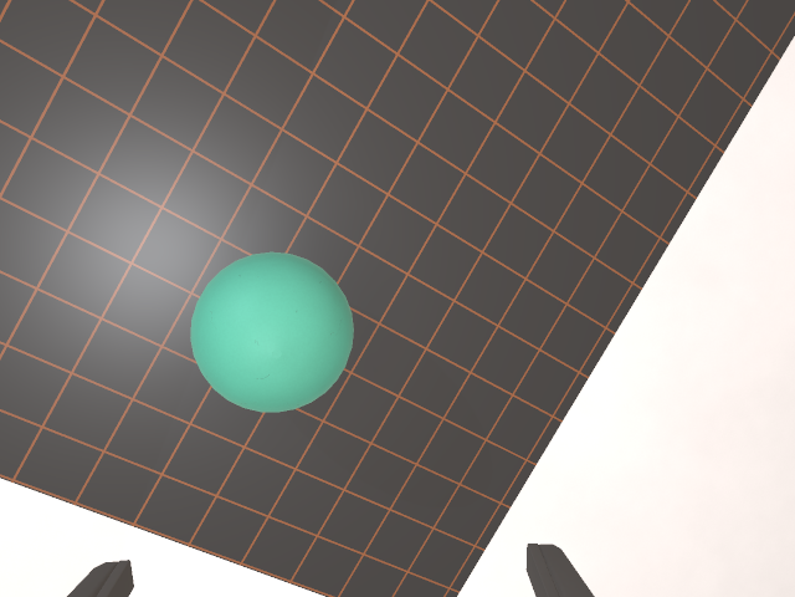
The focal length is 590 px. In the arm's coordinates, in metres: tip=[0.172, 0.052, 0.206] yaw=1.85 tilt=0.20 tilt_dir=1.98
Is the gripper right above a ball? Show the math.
Ball: at (272, 332)
Going straight down, the gripper lands at: (292, 358)
Gap right in the picture ~ -0.006 m
Gap up in the picture ~ 0.010 m
Picture right, in the arm's axes = (cos(yaw), sin(yaw)) = (cos(1.85), sin(1.85)) = (-0.276, 0.961)
Picture up, in the arm's axes = (-sin(yaw), cos(yaw)) = (-0.961, -0.276)
Move = gap right * picture right + gap up * picture up = -0.006 * (-0.276, 0.961) + 0.010 * (-0.961, -0.276) = (-0.008, -0.009) m
Target = tip + move = (0.172, 0.052) + (-0.008, -0.009) = (0.164, 0.043) m
Distance to move = sqrt((-0.008)**2 + (-0.009)**2) = 0.012 m
Lined up (within 0.02 m)? 0.012 < 0.02, so yes
